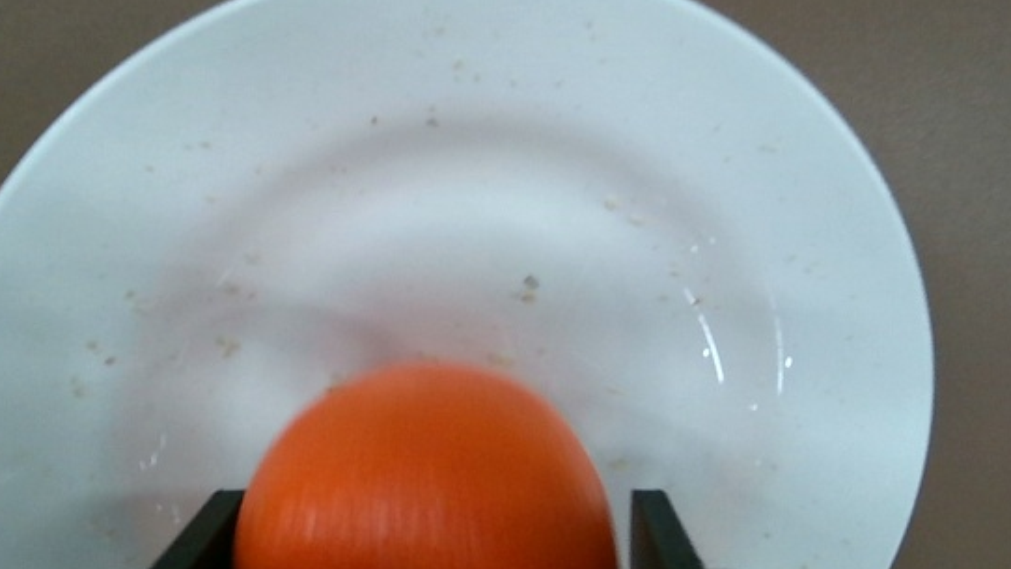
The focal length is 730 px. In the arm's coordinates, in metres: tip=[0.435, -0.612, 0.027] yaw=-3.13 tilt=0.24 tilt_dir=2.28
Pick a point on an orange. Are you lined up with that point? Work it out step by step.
Orange: at (426, 534)
Spot straight below the gripper: (430, 438)
Error right in the image: about -0.006 m
Error up in the image: about 0.026 m (measured parallel to the ground, though from here the point appears below the landing spot)
Image right, in the arm's axes = (cos(yaw), sin(yaw)) = (cos(-3.13), sin(-3.13)) = (-1.000, -0.012)
Image up, in the arm's axes = (-sin(yaw), cos(yaw)) = (0.012, -1.000)
Move = error right * image right + error up * image up = -0.006 * (-1.000, -0.012) + 0.026 * (0.012, -1.000) = (0.006, -0.026) m
New position = tip + move = (0.435, -0.612) + (0.006, -0.026) = (0.441, -0.638) m
Distance to move = sqrt(0.006^2 + (-0.026)^2) = 0.027 m
Lined up (within 0.02 m)? 0.027 >= 0.02, so no
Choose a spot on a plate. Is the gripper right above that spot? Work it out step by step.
Plate: at (532, 166)
Spot straight below the gripper: (430, 438)
Error right in the image: about 0.026 m
Error up in the image: about 0.074 m
Image right, in the arm's axes = (cos(yaw), sin(yaw)) = (cos(-3.13), sin(-3.13)) = (-1.000, -0.012)
Image up, in the arm's axes = (-sin(yaw), cos(yaw)) = (0.012, -1.000)
Move = error right * image right + error up * image up = 0.026 * (-1.000, -0.012) + 0.074 * (0.012, -1.000) = (-0.025, -0.074) m
New position = tip + move = (0.435, -0.612) + (-0.025, -0.074) = (0.410, -0.686) m
Distance to move = sqrt((-0.025)^2 + (-0.074)^2) = 0.078 m
Lined up (within 0.02 m)? 0.078 >= 0.02, so no
